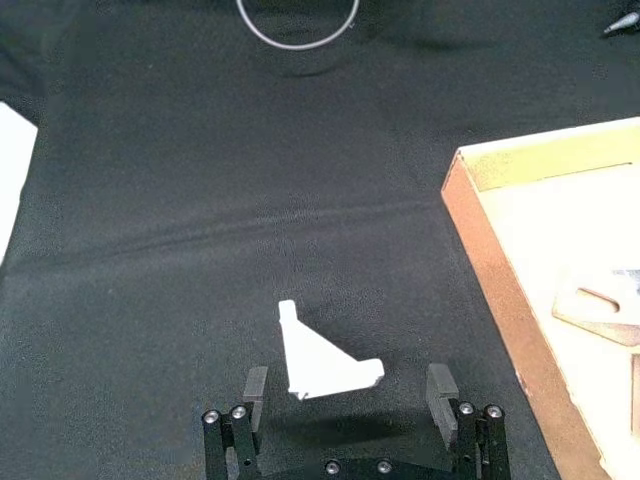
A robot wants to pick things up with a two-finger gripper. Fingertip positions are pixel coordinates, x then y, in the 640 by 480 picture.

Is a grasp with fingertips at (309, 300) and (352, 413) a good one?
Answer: Yes

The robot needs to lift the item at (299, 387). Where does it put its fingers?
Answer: [[261, 348], [399, 362]]

